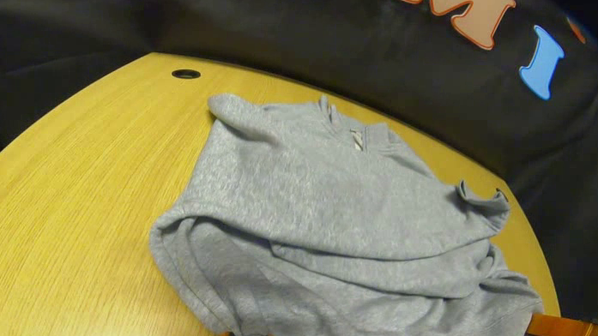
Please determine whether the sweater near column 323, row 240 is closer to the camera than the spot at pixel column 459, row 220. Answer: yes
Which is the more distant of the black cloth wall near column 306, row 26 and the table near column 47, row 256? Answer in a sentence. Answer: I think the black cloth wall.
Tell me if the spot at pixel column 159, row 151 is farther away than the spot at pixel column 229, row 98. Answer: no
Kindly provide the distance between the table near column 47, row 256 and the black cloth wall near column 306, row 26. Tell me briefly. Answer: Best guess: 50.2 centimetres.
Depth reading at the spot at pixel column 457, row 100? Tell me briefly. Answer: 51.8 centimetres, roughly.
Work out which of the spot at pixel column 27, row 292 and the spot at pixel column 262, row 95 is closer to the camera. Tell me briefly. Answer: the spot at pixel column 27, row 292
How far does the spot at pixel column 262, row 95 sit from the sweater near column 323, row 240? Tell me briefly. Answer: Around 32.9 centimetres.
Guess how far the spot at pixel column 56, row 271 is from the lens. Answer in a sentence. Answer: That's 13.0 centimetres.
